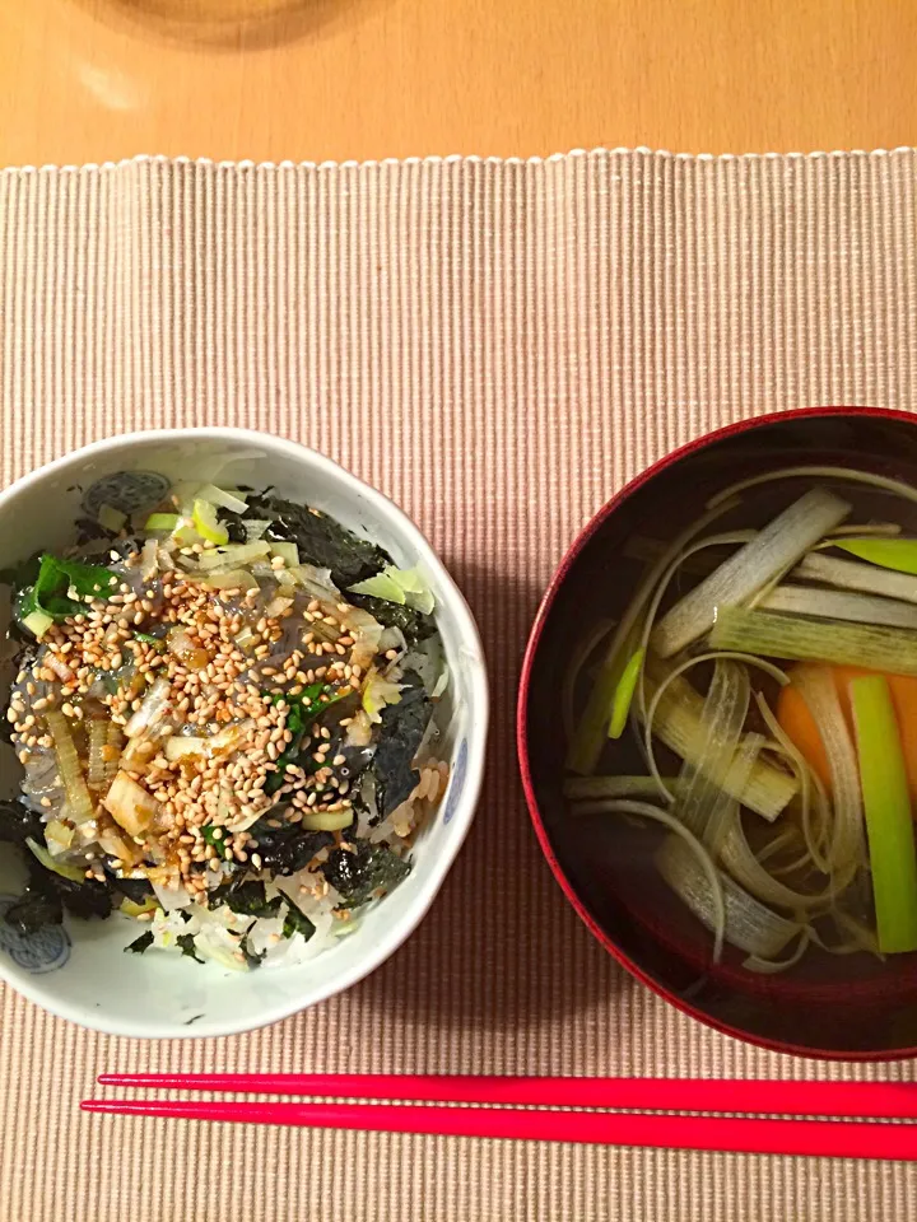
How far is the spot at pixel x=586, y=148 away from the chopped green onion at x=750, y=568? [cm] around 13cm
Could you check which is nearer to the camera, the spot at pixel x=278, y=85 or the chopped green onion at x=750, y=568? the chopped green onion at x=750, y=568
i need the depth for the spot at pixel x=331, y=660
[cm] around 34cm
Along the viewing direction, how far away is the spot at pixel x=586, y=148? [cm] around 39cm
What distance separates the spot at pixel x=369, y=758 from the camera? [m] around 0.34m
